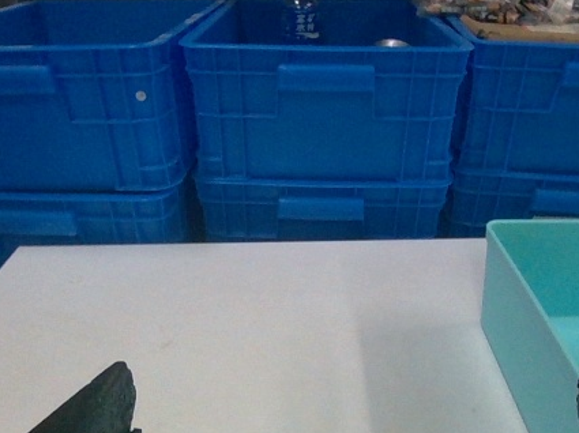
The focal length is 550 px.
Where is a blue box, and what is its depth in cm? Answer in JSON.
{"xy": [244, 210], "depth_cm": 67.7}
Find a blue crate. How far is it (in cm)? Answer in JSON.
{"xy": [53, 94], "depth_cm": 55.6}
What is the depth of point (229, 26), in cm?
83.6
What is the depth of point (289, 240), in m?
0.698
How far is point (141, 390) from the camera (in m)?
0.436
